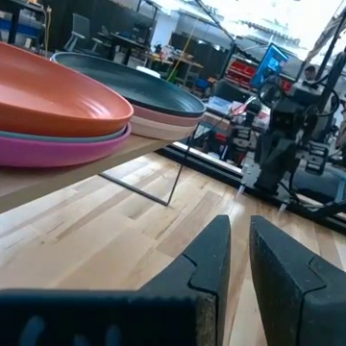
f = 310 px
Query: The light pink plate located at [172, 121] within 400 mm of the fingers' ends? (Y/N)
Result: Y.
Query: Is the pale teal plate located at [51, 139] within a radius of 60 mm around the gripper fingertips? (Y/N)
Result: N.
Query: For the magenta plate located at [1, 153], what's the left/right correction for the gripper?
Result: Left by 127 mm.
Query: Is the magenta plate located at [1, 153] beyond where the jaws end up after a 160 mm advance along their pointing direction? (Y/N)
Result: N.
